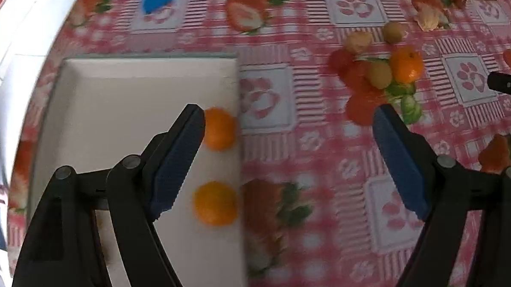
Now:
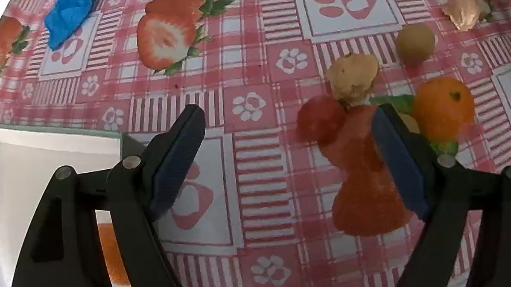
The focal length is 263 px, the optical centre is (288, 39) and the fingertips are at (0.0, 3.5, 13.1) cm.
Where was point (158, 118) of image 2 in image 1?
[244, 57]
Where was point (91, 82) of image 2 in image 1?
[188, 36]
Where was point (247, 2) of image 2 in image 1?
[297, 1]
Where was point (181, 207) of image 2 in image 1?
[259, 105]
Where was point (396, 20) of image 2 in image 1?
[384, 20]
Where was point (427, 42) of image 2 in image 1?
[401, 34]
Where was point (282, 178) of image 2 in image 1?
[319, 89]
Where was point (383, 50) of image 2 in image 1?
[374, 35]
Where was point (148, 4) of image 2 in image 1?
out of view
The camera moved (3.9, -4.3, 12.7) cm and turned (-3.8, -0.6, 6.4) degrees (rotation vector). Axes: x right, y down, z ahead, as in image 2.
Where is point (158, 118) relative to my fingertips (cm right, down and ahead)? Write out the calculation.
Same point in image 1: (244, 57)
Lens distortion: too large to triangulate
Depth by eye ≈ 14.3 cm
Right of the camera ≈ -8.0 cm
Down from the camera ≈ 4.9 cm
Offset = (right, down, depth) − fingertips = (-8.0, 4.9, 14.3) − (0.0, 3.5, 13.1) = (-8.0, 1.4, 1.2) cm
Would closing now pinch that exact spot? no
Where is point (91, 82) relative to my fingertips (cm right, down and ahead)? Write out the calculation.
Same point in image 1: (188, 36)
Lens distortion: too large to triangulate
Depth by eye ≈ 15.8 cm
Right of the camera ≈ -15.0 cm
Down from the camera ≈ 3.3 cm
Offset = (right, down, depth) − fingertips = (-15.0, 3.3, 15.8) − (0.0, 3.5, 13.1) = (-15.0, -0.2, 2.7) cm
Would closing now pinch that exact spot? no
